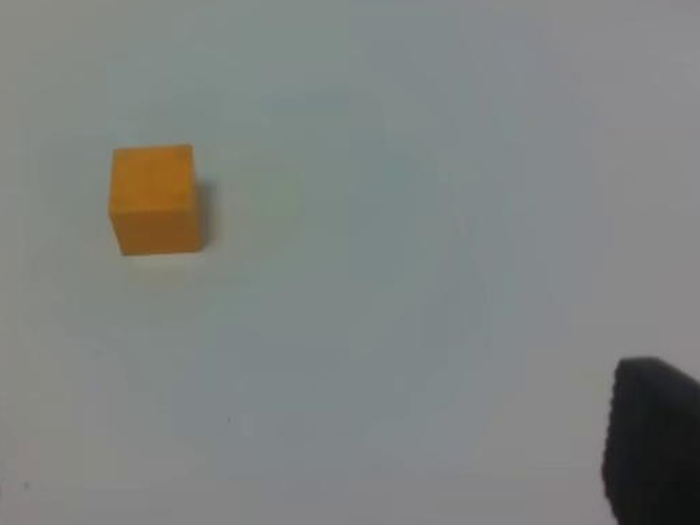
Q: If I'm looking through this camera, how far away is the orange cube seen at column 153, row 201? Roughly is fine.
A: 38 cm
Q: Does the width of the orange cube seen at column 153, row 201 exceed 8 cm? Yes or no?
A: no
